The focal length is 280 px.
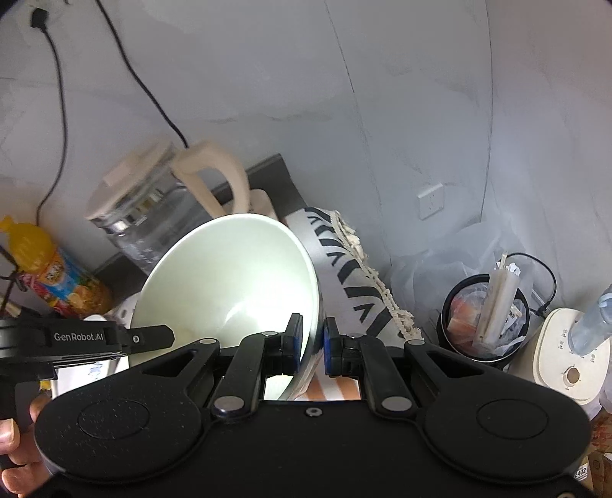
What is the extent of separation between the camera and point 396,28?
0.368 m

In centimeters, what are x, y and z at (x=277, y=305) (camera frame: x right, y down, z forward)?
(-2.4, 3.5, 18.9)

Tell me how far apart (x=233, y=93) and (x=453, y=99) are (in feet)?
1.518

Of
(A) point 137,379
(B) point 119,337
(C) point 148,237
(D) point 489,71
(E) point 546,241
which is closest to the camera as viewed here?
(A) point 137,379

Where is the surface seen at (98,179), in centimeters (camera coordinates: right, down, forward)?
(-35.6, -12.1, 36.2)

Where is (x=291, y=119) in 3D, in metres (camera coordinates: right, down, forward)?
(-0.036, -0.221, 0.435)

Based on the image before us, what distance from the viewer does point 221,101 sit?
37.2 centimetres

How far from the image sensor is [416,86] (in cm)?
46.4

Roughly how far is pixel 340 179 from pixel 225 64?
0.312 meters

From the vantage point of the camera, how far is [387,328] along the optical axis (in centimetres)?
26.8

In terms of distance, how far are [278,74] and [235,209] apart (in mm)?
222

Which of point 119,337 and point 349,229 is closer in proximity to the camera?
point 119,337

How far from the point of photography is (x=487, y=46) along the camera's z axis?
42.6cm

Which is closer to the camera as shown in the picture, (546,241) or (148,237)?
(148,237)

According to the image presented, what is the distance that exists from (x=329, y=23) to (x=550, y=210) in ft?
2.136

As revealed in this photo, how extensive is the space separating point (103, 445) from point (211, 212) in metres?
0.335

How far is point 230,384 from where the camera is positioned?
63mm

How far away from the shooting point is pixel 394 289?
2.530 ft

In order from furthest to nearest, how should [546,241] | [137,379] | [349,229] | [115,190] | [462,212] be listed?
[462,212] → [546,241] → [349,229] → [115,190] → [137,379]

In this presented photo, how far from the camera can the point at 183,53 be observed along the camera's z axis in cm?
29.8

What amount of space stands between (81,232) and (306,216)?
1.391 feet

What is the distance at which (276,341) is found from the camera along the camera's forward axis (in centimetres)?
10.3

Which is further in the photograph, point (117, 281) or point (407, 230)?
point (407, 230)
